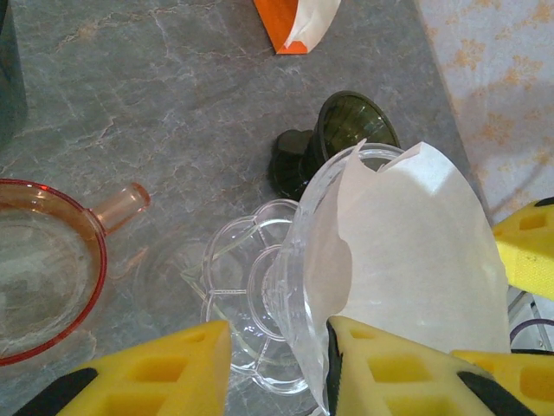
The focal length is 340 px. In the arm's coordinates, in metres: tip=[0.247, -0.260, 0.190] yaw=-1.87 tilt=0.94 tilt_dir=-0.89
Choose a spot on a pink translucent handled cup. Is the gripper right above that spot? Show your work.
Pink translucent handled cup: pixel (44, 269)
Spot straight below the gripper: (122, 320)
Offset right in the picture ≈ -0.051 m
Offset up in the picture ≈ 0.032 m
Picture right, in the arm's axes = (cos(yaw), sin(yaw)) = (cos(-1.87), sin(-1.87)) = (-0.295, -0.956)
Picture up, in the arm's axes = (-sin(yaw), cos(yaw)) = (0.956, -0.295)
Move = offset right * picture right + offset up * picture up = -0.051 * (-0.295, -0.956) + 0.032 * (0.956, -0.295) = (0.046, 0.039) m
New position = tip + move = (0.247, -0.260) + (0.046, 0.039) = (0.293, -0.221) m
Distance to move = sqrt(0.046^2 + 0.039^2) = 0.060 m
Lined up (within 0.02 m)? 0.060 >= 0.02, so no
